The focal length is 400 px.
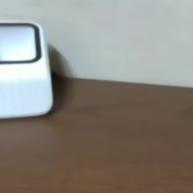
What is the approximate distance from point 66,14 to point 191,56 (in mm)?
184

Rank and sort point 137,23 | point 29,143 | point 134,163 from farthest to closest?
point 137,23 → point 29,143 → point 134,163

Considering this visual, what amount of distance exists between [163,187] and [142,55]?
0.262 meters

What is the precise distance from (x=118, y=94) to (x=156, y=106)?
0.064 metres

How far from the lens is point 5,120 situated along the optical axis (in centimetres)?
51.6

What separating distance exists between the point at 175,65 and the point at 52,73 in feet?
0.613

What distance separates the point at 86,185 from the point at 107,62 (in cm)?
26.2

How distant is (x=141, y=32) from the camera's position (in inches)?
22.82

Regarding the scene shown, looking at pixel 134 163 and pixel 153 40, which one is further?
pixel 153 40

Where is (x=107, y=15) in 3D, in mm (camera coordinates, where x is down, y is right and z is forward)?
(-113, 18, 583)

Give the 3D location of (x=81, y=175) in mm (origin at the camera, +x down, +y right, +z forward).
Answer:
(79, -14, 405)

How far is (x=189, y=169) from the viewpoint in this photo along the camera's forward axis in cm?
40.3

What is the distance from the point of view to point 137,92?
22.93 inches

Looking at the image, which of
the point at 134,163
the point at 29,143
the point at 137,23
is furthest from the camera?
the point at 137,23

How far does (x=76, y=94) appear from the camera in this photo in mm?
582

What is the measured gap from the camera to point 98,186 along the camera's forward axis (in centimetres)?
38.8

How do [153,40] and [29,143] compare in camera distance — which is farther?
[153,40]

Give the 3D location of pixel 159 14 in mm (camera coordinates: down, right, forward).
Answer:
(-115, 88, 562)

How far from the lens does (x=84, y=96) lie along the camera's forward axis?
0.573 m

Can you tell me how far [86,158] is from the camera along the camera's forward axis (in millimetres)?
432

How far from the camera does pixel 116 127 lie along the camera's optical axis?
49.1cm

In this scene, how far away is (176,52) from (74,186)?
27.7 centimetres
